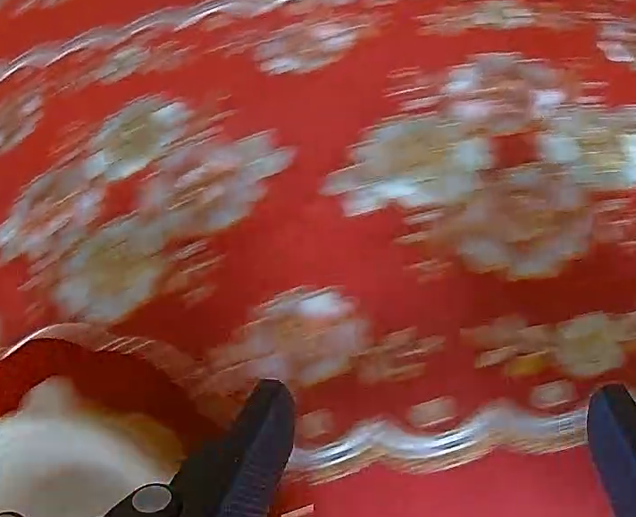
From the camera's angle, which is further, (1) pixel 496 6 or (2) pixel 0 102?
(2) pixel 0 102

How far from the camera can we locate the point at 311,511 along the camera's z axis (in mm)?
206

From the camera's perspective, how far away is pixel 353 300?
0.237 metres

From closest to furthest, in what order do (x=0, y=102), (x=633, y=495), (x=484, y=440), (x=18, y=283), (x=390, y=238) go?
(x=633, y=495), (x=484, y=440), (x=390, y=238), (x=18, y=283), (x=0, y=102)

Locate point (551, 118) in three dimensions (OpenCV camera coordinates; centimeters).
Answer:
(11.7, -7.2, 25.6)

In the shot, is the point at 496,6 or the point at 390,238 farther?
the point at 496,6

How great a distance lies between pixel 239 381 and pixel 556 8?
0.896 feet

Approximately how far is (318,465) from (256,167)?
0.142 meters

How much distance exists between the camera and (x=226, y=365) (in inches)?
9.23

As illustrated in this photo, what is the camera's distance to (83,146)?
29.6cm

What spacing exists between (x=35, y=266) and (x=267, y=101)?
153 mm

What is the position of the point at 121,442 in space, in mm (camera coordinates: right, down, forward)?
(-70, 61, 174)

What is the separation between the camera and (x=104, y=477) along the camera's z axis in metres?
0.165

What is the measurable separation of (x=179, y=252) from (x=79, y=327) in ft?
0.209

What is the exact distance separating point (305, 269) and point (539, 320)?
10.5 cm

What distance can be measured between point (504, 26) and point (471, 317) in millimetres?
175

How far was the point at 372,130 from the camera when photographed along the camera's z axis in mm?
268

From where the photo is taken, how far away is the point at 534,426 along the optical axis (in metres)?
0.203

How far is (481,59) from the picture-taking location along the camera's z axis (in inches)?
10.89

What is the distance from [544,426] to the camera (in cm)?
20.3

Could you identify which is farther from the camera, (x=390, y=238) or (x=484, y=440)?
(x=390, y=238)

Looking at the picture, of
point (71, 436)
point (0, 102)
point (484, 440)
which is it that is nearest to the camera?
point (71, 436)

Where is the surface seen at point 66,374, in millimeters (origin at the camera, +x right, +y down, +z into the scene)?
(-99, 43, 195)
